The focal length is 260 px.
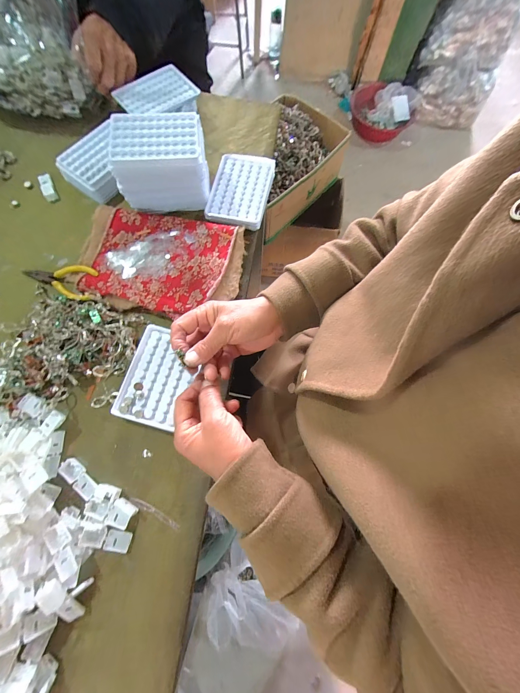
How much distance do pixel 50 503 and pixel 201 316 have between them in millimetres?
276

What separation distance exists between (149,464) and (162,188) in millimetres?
394

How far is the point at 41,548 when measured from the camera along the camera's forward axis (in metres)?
0.29

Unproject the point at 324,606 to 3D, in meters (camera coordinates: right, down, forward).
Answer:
(0.049, 0.199, 0.200)

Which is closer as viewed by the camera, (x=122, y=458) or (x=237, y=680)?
(x=122, y=458)

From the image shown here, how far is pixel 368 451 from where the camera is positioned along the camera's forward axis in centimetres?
20.2

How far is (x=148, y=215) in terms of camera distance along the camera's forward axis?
42.4 cm

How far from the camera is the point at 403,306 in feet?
0.67

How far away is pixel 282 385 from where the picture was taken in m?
0.40

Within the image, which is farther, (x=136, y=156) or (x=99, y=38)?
(x=99, y=38)

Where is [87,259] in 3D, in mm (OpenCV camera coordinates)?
(-264, -133, 401)

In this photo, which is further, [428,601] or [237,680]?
[237,680]

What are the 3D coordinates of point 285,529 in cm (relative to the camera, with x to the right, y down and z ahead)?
(2.1, 14.8, 21.3)

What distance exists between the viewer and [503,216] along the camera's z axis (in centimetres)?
11.9

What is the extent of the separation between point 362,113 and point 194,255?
1.53 metres

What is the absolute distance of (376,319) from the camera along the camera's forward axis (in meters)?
0.23

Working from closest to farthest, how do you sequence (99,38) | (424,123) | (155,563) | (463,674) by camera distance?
(463,674) < (155,563) < (99,38) < (424,123)

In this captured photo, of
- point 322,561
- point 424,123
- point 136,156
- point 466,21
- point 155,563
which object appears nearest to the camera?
point 322,561

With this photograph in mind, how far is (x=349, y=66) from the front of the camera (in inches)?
56.76

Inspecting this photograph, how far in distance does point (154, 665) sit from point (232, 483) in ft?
0.82

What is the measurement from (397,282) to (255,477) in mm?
203

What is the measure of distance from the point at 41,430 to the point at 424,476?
41.0 centimetres

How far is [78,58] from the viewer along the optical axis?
45.3 centimetres
